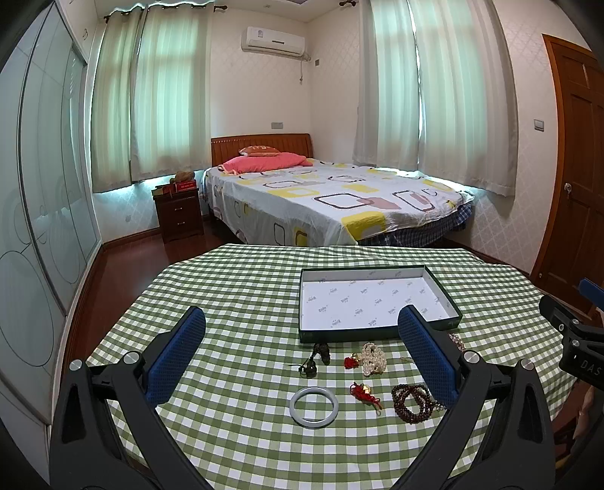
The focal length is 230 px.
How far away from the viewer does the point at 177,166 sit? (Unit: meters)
2.128 m
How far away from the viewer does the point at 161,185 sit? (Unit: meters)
1.922 m
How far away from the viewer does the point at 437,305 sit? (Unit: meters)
0.461 m
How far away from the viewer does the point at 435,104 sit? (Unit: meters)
1.450 m
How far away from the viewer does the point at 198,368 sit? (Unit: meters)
0.330 m
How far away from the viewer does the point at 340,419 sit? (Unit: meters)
0.254 m
